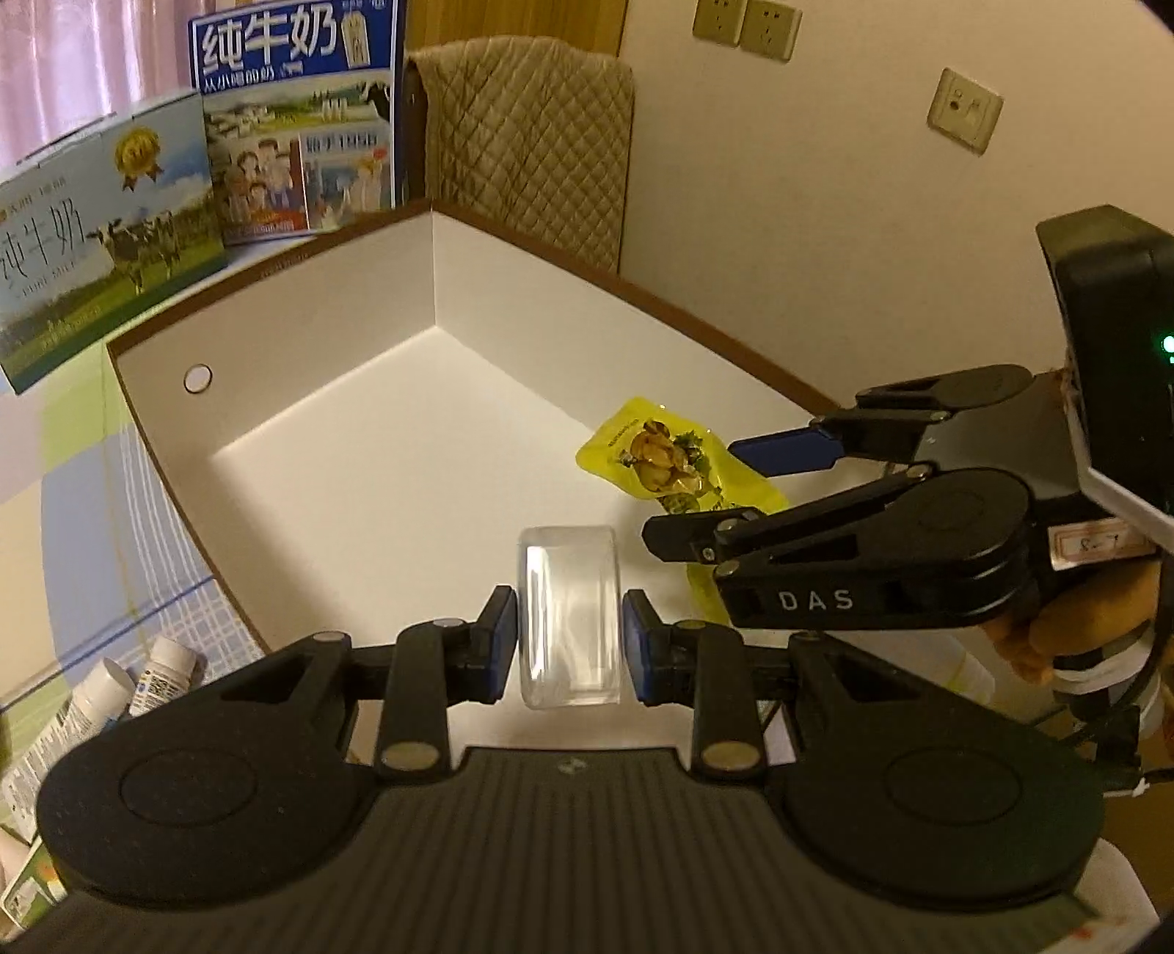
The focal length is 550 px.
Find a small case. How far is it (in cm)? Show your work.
Location: (569, 616)
Edges: (565, 526), (573, 706)
Apparent size = √((573 − 565)² + (706 − 526)²) = 180 px
Real size ≈ 4.6 cm
Distance = focal length × real size / apparent size = 550 × 4.6 / 180 = 14.1 cm
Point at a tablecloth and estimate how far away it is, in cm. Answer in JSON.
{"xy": [110, 500], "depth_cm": 27.7}
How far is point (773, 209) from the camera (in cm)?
71.6
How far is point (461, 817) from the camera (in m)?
0.050
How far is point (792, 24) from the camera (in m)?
0.519
